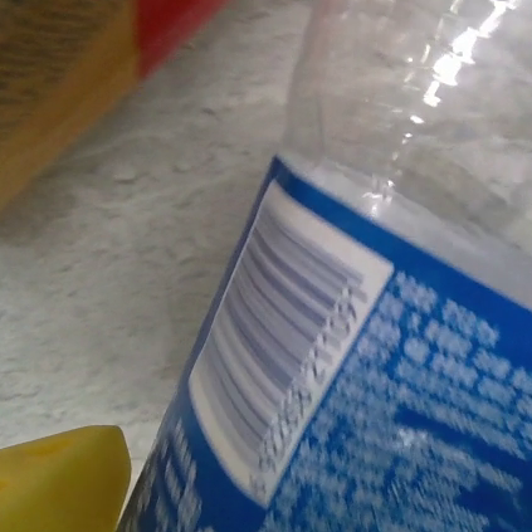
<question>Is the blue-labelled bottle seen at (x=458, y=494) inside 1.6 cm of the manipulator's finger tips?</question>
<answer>no</answer>
